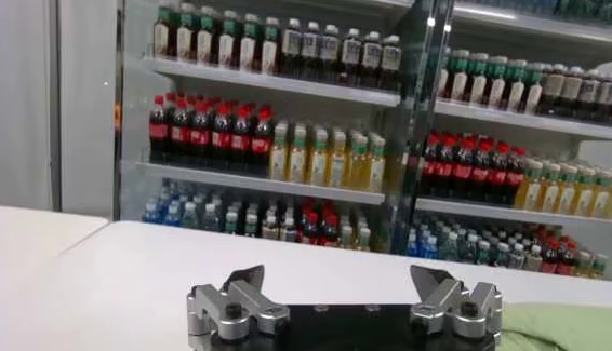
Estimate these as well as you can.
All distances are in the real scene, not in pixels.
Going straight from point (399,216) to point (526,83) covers 2 ft.
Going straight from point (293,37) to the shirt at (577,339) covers 4 ft.
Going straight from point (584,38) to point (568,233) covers 3 ft.
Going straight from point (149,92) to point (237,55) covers 1 ft.
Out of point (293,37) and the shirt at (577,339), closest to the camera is the shirt at (577,339).
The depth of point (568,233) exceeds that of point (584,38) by 1 ft.
